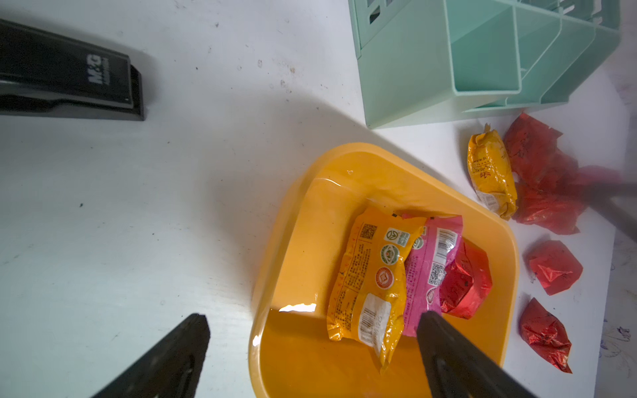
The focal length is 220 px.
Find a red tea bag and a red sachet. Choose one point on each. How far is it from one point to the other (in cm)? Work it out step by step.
Red tea bag: at (465, 288), depth ≈ 20.5 cm
Red sachet: at (542, 330), depth ≈ 31.2 cm
Gap in the image plane ≈ 20.6 cm
Depth gap = 31.2 - 20.5 = 10.7 cm
Distance = √(gap in the image plane² + depth gap²) = √(20.6² + 10.7²) = 23.2 cm
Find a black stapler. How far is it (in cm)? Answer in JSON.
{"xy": [63, 78], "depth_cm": 10.5}
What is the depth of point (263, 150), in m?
0.178
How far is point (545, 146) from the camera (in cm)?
29.3
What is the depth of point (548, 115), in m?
0.375
